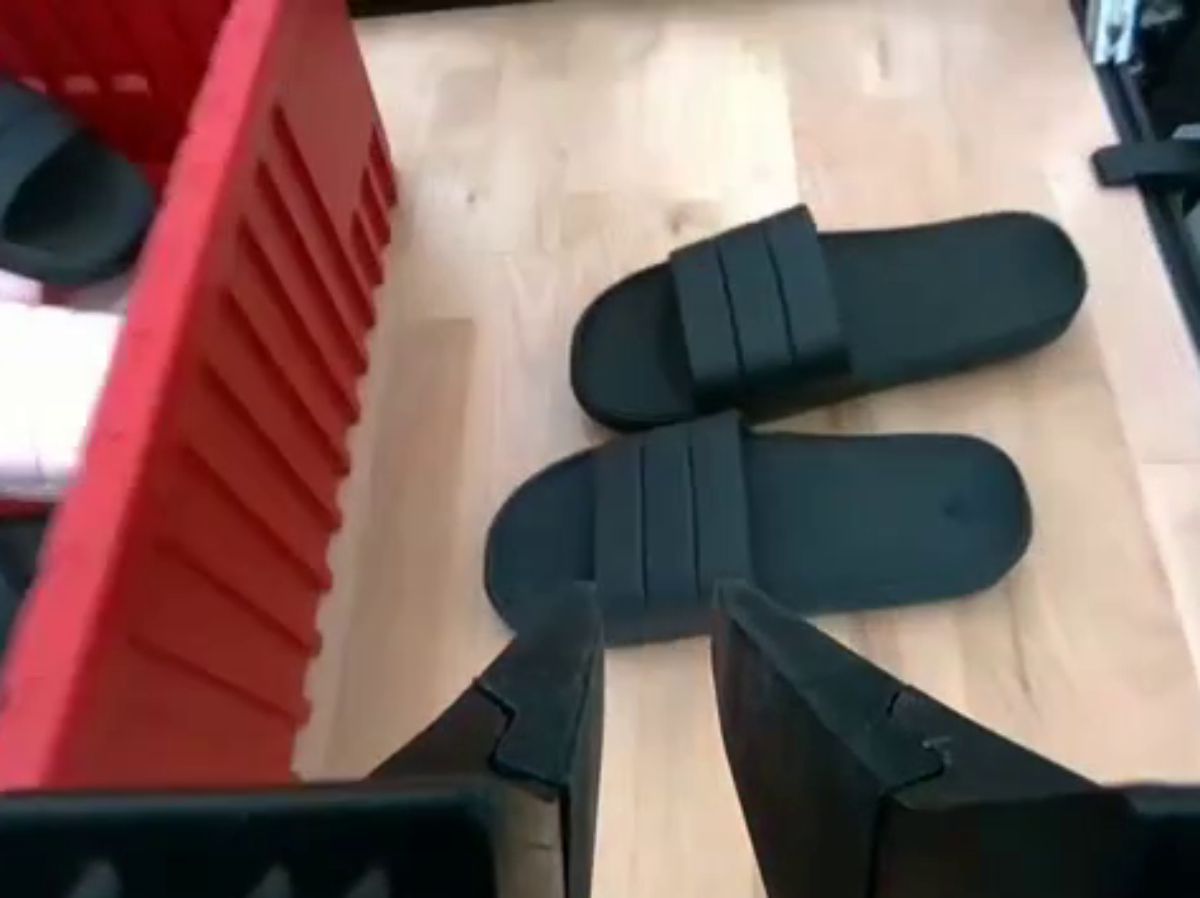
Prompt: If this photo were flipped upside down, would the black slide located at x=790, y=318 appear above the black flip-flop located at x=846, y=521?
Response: no

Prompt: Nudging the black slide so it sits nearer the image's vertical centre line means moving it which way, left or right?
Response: left

